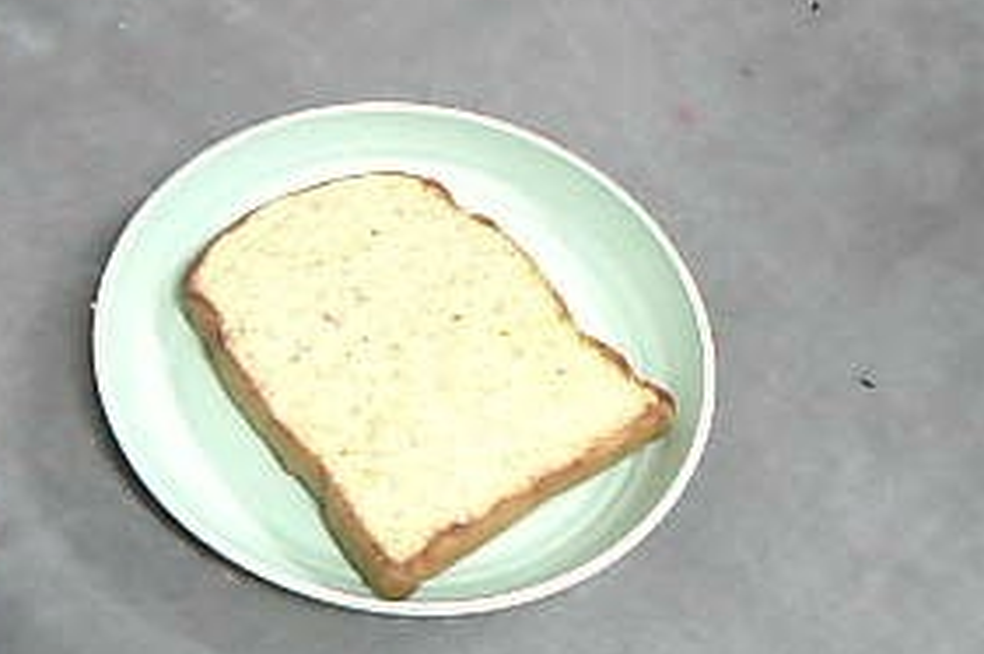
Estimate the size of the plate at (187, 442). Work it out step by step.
Actual span ≈ 20.3 cm
Edges: (96, 358), (712, 358)
Span in pixels = 712 - 96 = 616 px
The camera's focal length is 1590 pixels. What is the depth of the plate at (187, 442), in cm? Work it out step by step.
Distance from the camera = focal length * actual span / span in pixels = 1590 * 20.3 / 616 = 52.4 cm
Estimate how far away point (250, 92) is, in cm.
58.7
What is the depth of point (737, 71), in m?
0.629
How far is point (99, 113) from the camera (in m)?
0.571
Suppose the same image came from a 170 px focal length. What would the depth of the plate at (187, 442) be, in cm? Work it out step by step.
Distance from the camera = focal length * actual span / span in pixels = 170 * 20.3 / 616 = 5.6 cm
